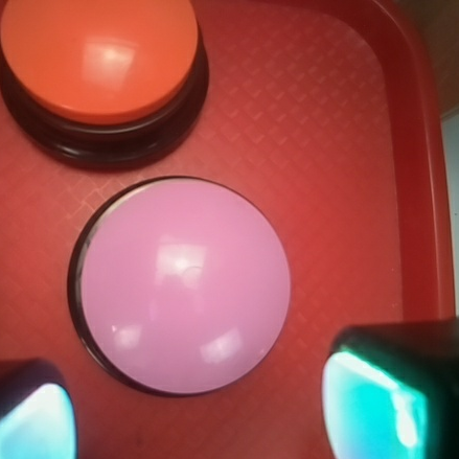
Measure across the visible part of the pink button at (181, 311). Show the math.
Real size ≈ 6.8 cm
Opposite edges: (178, 178), (183, 393)
Size in the image = √((183 - 178)² + (393 - 178)²) = 215 px
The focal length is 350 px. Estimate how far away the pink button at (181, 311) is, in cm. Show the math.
Distance = focal length · real size / size in the image = 350 · 6.8 / 215 = 11.1 cm
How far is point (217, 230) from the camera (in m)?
0.112
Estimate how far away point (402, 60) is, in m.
0.156
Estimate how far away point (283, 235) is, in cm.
14.7
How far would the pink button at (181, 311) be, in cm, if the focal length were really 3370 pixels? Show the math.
Distance = focal length · real size / size in the image = 3370 · 6.8 / 215 = 106.6 cm
